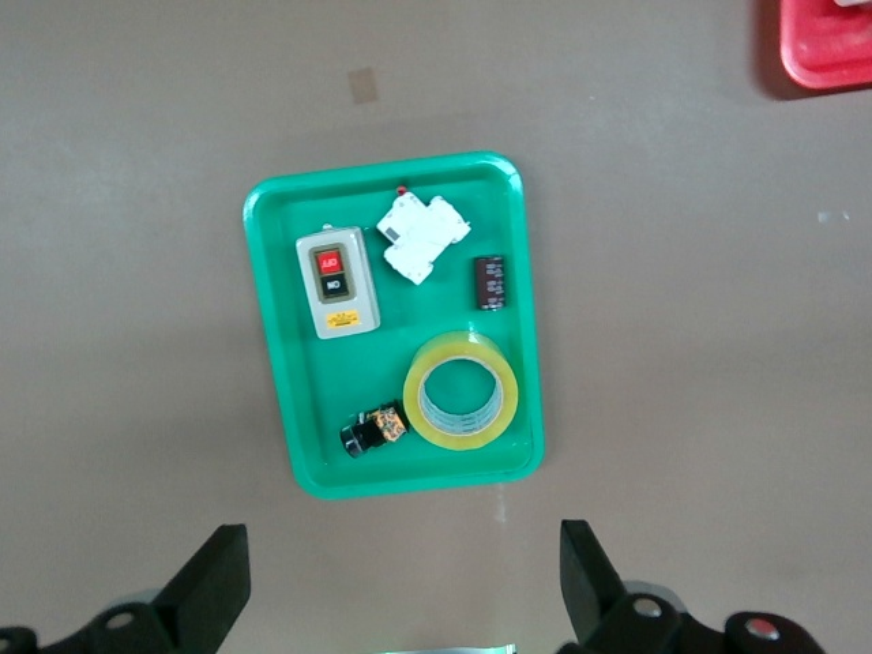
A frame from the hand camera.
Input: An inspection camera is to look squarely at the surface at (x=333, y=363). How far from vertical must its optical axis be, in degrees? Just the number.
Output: 1
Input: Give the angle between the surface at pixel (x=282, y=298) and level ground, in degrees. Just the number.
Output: 61
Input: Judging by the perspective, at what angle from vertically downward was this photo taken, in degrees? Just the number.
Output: 13
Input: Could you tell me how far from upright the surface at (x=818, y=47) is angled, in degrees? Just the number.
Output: 87
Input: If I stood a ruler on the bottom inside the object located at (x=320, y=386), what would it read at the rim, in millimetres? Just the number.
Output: 28
